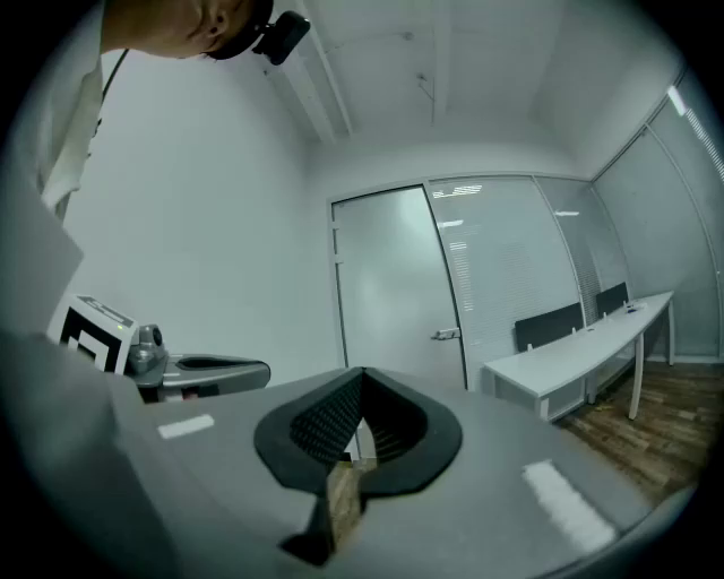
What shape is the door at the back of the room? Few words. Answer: Tall rectangle
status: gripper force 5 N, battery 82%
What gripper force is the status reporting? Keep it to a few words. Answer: 5 N
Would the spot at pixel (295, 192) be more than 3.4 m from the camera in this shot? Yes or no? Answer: no
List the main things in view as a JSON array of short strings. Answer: ["person", "door", "glass partition", "long white table", "black-and-white marker", "gripper", "wood-look floor"]
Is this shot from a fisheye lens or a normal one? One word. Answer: Fisheye
